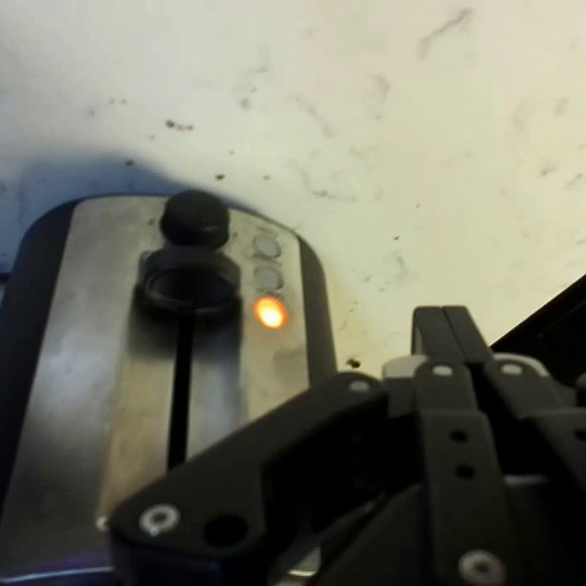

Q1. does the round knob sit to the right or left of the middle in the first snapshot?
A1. left

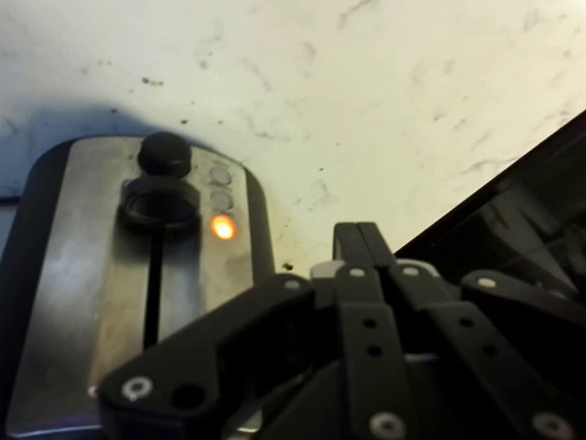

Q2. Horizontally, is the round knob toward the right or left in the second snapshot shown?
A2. left

